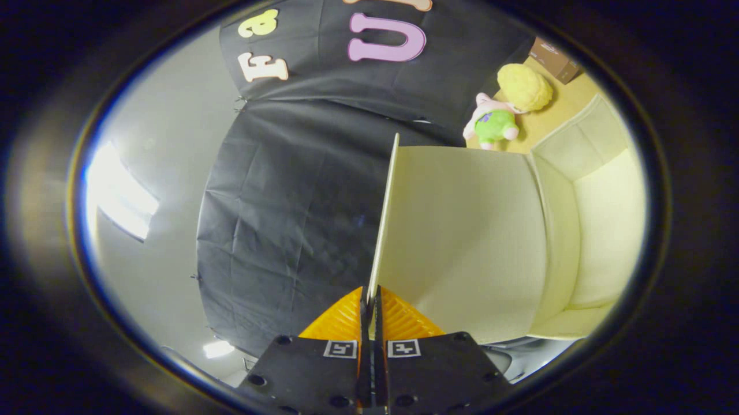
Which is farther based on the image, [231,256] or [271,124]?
[271,124]

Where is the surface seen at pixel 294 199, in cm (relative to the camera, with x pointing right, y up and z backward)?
(-33.4, 7.3, -74.6)

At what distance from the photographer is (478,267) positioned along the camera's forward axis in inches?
6.53

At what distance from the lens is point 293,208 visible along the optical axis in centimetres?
74.1

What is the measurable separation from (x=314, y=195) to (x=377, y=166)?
308mm

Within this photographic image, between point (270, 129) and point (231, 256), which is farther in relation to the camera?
point (270, 129)

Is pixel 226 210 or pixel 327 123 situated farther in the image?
pixel 327 123

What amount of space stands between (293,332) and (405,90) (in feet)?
4.59

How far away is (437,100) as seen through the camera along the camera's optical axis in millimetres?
690

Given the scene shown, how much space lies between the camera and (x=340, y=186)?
0.78 m

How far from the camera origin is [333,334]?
0.08m

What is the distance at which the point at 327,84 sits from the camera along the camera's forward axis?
2.354 feet

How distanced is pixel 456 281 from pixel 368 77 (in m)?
0.95

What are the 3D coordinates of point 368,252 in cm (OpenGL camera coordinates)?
(-2.3, -17.9, -76.5)

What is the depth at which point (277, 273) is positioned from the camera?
693mm

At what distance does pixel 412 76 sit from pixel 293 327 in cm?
139.6

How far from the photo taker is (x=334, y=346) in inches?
2.57
